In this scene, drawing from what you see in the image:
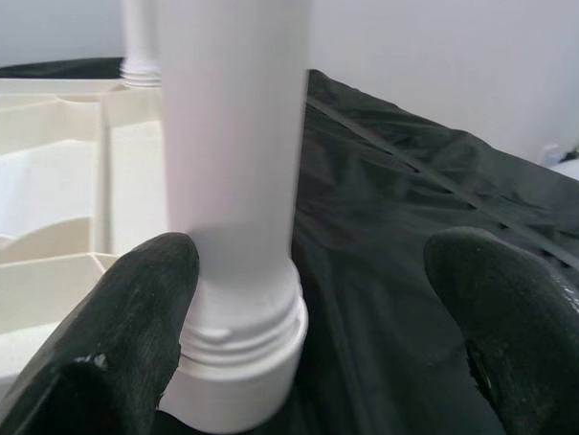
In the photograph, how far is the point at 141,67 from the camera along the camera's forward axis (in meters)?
0.32

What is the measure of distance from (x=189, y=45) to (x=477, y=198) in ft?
1.04

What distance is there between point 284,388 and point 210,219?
0.238ft

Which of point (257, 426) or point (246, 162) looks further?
point (257, 426)

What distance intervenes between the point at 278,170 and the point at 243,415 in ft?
0.26

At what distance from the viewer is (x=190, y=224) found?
0.338ft

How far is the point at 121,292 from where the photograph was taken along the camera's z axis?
65mm

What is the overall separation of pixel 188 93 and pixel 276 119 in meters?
0.02

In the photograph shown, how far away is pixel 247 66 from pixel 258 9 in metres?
0.01

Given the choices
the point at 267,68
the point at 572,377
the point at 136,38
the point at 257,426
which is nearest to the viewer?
the point at 572,377

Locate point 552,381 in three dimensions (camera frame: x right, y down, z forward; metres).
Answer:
(0.041, 0.026, 0.062)

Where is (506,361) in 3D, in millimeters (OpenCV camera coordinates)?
(39, 26, 70)

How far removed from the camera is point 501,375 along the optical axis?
0.07 meters

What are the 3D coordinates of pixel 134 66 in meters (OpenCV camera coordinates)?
(-0.130, -0.127, 0.320)

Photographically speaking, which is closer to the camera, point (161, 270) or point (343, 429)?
point (161, 270)

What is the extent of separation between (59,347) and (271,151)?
0.06 m

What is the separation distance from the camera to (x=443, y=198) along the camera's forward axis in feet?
1.11

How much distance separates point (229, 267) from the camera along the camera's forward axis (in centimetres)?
10.8

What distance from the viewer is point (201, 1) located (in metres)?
0.08

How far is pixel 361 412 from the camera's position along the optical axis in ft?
0.48

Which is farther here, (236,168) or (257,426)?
(257,426)

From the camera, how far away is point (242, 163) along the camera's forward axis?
0.10 meters

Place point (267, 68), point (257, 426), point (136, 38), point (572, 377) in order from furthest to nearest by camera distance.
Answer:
point (136, 38) → point (257, 426) → point (267, 68) → point (572, 377)
